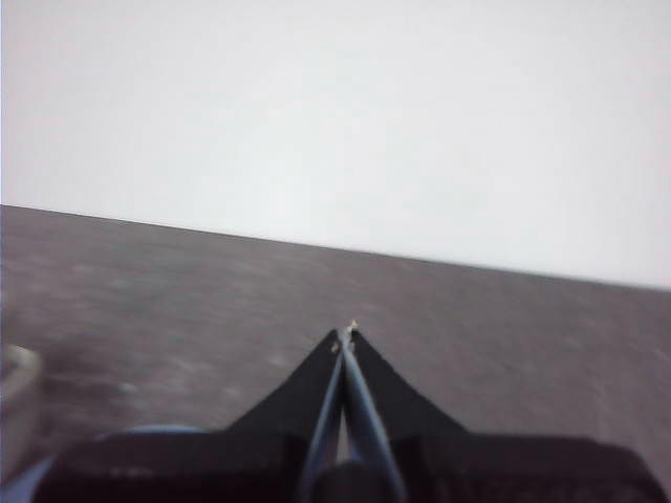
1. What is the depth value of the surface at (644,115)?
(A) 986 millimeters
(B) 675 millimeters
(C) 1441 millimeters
(B)
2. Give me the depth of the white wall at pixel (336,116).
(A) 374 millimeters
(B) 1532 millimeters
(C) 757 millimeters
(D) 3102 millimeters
(C)
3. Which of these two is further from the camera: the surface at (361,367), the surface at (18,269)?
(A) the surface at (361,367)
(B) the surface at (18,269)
(B)
